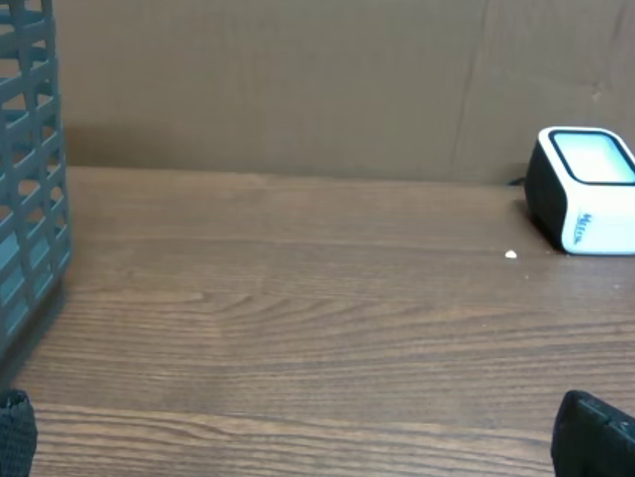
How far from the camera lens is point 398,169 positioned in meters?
0.63

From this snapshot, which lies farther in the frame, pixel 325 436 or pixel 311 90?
pixel 311 90

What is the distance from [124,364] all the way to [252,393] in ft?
0.31

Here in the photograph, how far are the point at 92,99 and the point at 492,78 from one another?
1.554 feet

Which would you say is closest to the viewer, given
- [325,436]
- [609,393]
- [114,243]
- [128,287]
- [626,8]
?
[325,436]

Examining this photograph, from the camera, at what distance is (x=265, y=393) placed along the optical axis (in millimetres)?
318

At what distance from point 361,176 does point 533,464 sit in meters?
0.41

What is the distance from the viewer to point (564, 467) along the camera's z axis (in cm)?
8.7

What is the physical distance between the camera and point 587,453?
81 millimetres

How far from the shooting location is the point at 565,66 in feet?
1.86

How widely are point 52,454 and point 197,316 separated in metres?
0.14

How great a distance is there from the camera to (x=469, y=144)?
2.012 feet

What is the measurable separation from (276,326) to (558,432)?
297 mm

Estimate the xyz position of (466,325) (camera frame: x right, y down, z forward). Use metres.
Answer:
(0.114, 0.067, 0.387)

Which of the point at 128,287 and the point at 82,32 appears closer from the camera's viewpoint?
the point at 128,287

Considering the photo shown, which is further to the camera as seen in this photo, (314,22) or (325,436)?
(314,22)

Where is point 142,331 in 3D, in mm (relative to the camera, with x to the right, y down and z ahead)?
(-132, 70, 363)

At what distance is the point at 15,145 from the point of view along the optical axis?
28.7 centimetres

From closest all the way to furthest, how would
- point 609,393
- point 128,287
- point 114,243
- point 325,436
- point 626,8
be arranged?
point 325,436 < point 609,393 < point 128,287 < point 114,243 < point 626,8

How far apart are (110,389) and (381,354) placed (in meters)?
0.19

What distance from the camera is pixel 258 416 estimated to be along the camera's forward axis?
0.30 meters

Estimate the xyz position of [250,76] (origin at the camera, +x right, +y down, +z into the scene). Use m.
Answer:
(-0.079, -0.188, 0.574)

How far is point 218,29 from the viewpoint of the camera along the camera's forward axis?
1.800 feet
